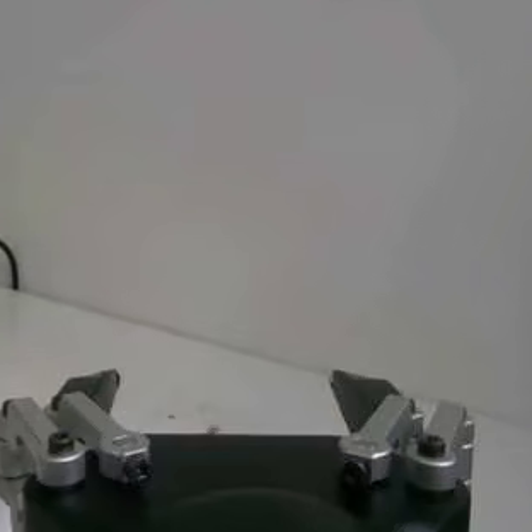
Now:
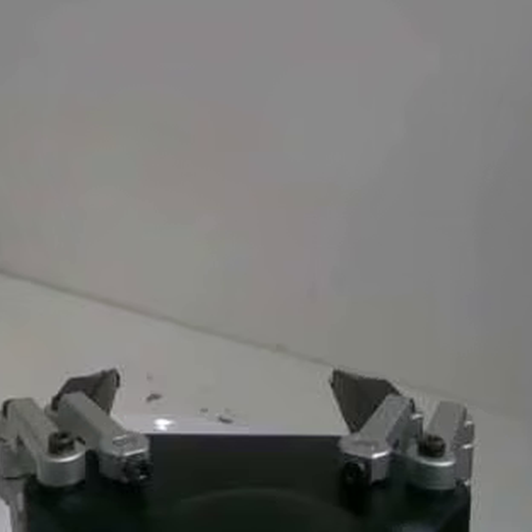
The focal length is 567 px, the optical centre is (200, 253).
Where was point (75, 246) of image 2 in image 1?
[120, 270]
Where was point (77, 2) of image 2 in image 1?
[117, 26]
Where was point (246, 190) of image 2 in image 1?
[294, 211]
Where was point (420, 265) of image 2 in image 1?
[479, 285]
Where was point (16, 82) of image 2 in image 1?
[57, 108]
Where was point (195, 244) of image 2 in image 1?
[242, 267]
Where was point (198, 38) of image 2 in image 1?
[242, 58]
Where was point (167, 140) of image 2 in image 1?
[212, 162]
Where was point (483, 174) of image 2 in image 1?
out of view
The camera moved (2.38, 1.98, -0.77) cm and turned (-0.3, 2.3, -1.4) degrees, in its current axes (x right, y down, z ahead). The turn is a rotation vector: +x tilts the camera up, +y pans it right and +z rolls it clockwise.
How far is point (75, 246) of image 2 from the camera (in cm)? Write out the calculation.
Match in image 1: (120, 270)
Lens distortion: small
With the camera's turn undone = (120, 270) rotated by (0.3, -2.3, 1.4) degrees = (96, 265)
Parallax in x = 96 - 75 = 21 px
Pixels from centre = 96 - 200 = -104 px
Depth = (focal length * move right - pixels from centre * move ahead) / parallax = (567 * 2.38 - (-104) * (-0.77)) / 21 = (1349.46 - 80.08) / 21 = 1269.38 / 21 = 60.4 cm
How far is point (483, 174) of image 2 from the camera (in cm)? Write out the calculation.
Match in image 1: out of view, so can't triangulate
Estimated depth ~ 46.3 cm
